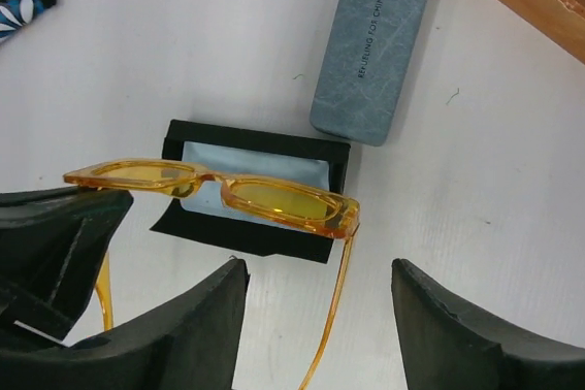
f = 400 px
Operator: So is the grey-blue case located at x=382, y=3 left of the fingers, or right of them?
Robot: right
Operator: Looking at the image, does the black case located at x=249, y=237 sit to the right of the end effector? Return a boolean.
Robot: false
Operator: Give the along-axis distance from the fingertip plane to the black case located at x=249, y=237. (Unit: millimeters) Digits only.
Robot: 130
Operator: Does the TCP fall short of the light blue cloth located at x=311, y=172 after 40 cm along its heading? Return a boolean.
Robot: false
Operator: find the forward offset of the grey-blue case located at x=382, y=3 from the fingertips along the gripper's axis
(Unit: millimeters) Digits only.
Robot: 245
